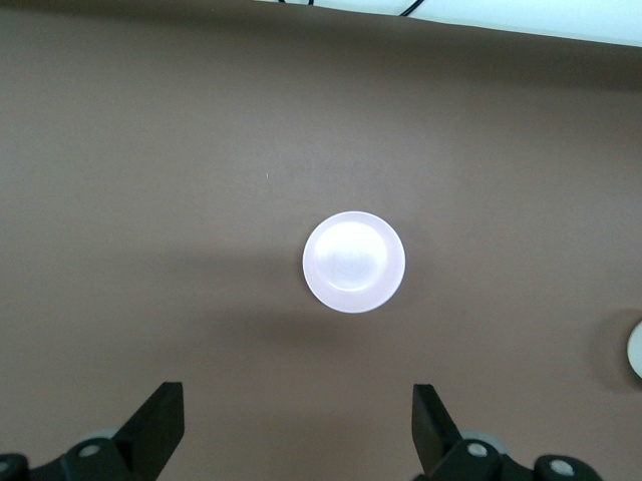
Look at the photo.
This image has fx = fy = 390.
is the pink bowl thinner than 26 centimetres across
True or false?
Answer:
true
